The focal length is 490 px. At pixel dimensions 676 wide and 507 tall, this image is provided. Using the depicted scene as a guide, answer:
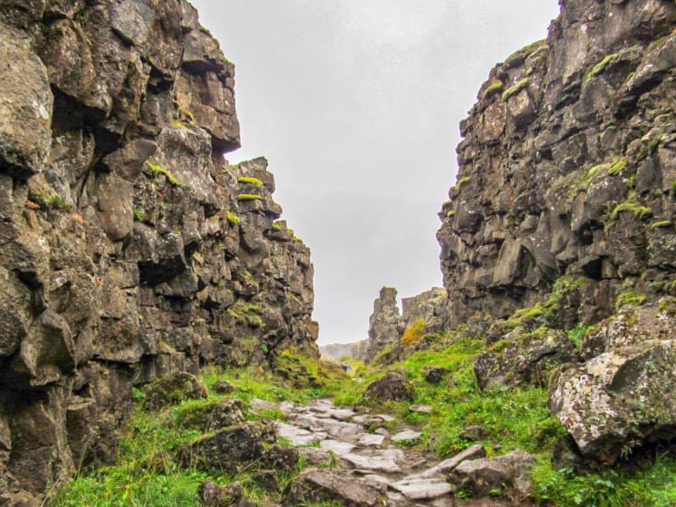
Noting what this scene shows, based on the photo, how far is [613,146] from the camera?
86.8 feet

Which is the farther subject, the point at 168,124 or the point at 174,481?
the point at 168,124

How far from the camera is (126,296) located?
1360 centimetres

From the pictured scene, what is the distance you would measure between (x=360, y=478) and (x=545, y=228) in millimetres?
26774

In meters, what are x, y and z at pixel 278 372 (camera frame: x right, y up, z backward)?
(-4.14, -8.32, -33.61)

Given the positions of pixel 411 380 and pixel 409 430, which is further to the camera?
pixel 411 380

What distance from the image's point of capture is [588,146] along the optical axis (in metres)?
29.2

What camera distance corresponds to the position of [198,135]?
2187 centimetres

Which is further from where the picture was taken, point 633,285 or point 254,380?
point 254,380

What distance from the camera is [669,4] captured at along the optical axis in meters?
24.2

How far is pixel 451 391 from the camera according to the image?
1935 centimetres

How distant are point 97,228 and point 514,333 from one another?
61.4 feet

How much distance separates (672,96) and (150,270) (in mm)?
23422

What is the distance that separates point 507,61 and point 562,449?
136 feet

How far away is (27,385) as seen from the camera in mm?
6770

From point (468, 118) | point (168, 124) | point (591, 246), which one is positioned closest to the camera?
point (168, 124)

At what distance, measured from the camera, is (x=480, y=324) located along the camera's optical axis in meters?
38.6

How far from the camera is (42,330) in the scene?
720 centimetres

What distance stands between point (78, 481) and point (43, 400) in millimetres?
1614

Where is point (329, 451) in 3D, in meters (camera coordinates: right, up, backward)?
(-0.21, -5.00, -12.00)

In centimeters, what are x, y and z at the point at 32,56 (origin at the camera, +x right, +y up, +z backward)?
(-422, 271, -687)

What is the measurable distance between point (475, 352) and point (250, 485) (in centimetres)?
2722

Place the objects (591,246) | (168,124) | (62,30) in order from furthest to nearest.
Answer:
(591,246)
(168,124)
(62,30)
